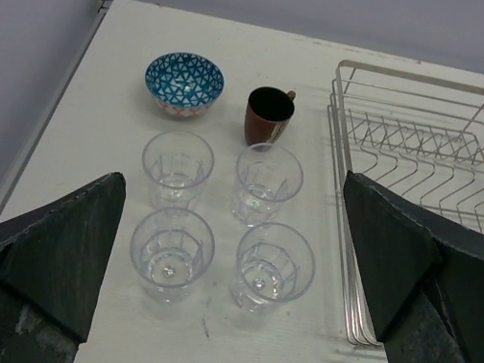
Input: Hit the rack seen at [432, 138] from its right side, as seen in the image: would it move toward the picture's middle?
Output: yes
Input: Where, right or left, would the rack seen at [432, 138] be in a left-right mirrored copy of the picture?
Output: left
